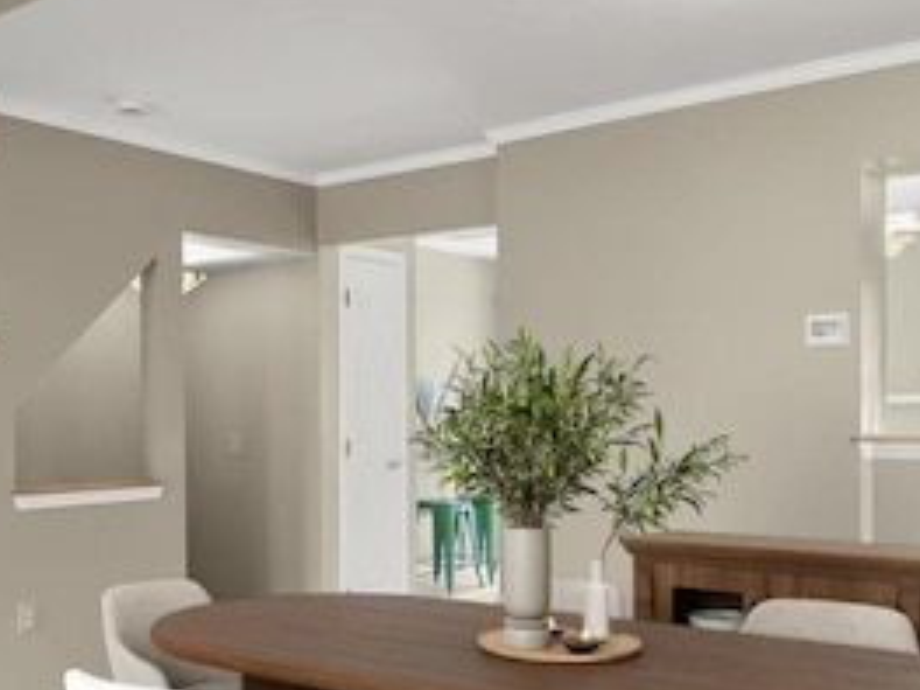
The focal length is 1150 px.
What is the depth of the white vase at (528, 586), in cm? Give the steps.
Edge pixels: (525, 526), (525, 648)
Actual size ≈ 27.2 cm
Size in the image = 648 − 526 = 122 px
Depth = focal length × actual size / size in the image = 1150 × 27.2 / 122 = 256.4 cm
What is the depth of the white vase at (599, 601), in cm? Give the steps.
Edge pixels: (601, 560), (595, 643)
Actual size ≈ 18.7 cm
Size in the image = √((601 − 595)² + (643 − 560)²) = 83 px
Depth = focal length × actual size / size in the image = 1150 × 18.7 / 83 = 259.1 cm
